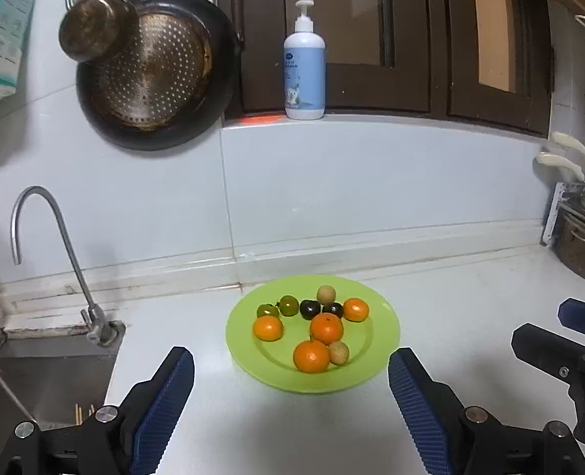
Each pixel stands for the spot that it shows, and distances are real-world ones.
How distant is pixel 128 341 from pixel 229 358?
15.4cm

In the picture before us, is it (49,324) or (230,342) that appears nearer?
(230,342)

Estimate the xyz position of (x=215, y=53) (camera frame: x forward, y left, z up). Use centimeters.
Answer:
(32.2, 9.0, 22.2)

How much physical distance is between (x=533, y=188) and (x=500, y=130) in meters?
0.153

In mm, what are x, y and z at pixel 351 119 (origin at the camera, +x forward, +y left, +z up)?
(445, -88, 178)

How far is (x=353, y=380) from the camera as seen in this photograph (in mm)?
297

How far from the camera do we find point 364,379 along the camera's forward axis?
0.296 m

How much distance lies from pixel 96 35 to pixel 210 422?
0.431 m

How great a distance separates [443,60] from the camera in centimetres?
46.7

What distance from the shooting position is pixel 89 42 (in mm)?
240

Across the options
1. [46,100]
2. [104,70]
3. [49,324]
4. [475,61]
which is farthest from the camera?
[475,61]

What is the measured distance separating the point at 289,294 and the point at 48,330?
42.1 centimetres

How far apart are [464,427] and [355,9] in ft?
1.900

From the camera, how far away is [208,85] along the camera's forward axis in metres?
0.339

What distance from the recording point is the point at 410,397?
8.6cm

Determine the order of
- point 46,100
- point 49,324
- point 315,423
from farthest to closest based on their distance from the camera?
1. point 49,324
2. point 46,100
3. point 315,423

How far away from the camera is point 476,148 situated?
48.2 cm

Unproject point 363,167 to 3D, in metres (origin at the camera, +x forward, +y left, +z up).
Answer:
(0.466, -0.107, 0.108)

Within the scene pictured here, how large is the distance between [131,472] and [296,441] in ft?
0.800

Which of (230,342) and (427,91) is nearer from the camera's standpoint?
(230,342)

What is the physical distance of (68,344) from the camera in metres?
0.379

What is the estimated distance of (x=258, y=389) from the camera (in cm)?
31.1
